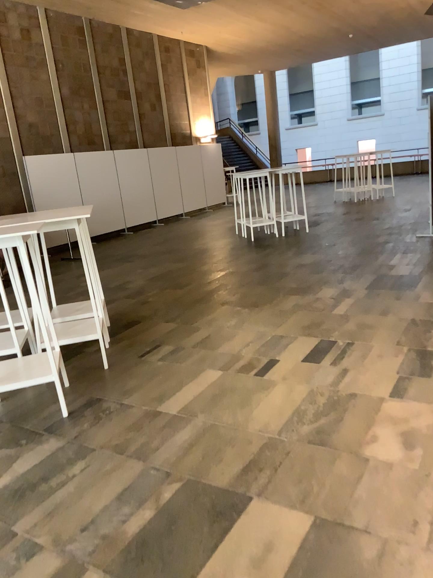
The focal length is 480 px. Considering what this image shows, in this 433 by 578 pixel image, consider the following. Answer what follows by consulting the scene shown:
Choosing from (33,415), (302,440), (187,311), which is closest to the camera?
(302,440)

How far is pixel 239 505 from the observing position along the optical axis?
81.4 inches

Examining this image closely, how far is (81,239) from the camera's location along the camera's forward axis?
370 centimetres

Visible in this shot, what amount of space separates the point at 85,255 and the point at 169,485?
6.66ft

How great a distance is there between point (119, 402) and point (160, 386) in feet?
0.99

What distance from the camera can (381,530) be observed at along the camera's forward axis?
1.85m

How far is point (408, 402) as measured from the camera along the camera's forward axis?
2.69 meters

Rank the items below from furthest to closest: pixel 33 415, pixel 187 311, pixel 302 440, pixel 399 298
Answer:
pixel 187 311
pixel 399 298
pixel 33 415
pixel 302 440

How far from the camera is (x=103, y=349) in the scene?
3.85 meters

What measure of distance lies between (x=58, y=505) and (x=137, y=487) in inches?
14.2

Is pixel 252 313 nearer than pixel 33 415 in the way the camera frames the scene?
No

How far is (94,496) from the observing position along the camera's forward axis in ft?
7.29

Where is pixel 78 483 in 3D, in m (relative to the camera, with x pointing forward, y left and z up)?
(2.33, 0.66, -0.97)

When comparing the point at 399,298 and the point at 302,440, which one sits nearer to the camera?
the point at 302,440

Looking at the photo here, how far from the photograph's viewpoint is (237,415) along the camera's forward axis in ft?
9.13

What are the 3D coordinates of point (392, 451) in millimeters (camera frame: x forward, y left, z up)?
(2299, -849, -810)

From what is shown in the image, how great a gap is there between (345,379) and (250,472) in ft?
3.49

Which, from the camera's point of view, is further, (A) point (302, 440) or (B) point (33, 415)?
(B) point (33, 415)

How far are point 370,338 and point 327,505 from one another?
72.2 inches

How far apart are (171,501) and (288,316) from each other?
2.47 m

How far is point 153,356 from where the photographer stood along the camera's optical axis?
12.4 ft

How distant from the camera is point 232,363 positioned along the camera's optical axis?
11.5ft

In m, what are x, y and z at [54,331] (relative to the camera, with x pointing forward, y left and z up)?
(3.45, 1.16, -0.35)
